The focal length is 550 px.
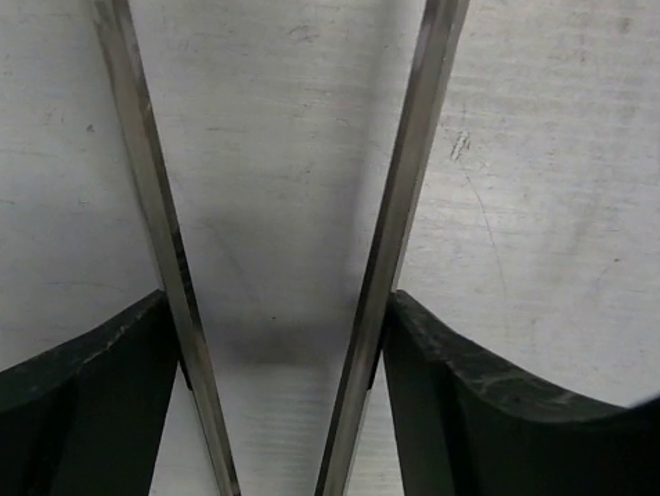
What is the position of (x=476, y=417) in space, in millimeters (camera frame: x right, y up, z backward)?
(19, -21, -70)

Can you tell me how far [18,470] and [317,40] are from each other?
106mm

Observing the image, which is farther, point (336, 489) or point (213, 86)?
point (336, 489)

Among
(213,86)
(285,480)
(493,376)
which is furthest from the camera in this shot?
(285,480)

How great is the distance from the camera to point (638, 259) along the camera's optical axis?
162 millimetres

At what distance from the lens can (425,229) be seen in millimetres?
150

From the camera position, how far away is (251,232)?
14.5 centimetres

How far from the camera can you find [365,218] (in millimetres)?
147

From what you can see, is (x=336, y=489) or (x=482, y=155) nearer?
(x=482, y=155)

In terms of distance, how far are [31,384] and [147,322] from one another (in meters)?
0.038

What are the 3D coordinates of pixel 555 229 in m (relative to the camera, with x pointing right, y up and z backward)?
(0.063, 0.005, -0.155)

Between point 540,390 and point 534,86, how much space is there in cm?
8.8

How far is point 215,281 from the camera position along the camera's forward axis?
0.149 meters

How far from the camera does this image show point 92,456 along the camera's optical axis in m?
0.086

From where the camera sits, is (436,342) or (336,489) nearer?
(436,342)

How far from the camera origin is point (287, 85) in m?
0.132

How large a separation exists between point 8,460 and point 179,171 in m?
0.087

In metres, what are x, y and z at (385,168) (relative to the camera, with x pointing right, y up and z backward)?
(0.014, 0.021, -0.143)

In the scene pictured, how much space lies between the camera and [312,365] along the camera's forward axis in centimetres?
16.2

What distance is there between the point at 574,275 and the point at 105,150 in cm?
13.4

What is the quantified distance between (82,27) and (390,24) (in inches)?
2.85

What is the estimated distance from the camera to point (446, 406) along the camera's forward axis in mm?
83

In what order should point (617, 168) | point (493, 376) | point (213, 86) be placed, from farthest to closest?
point (617, 168), point (213, 86), point (493, 376)
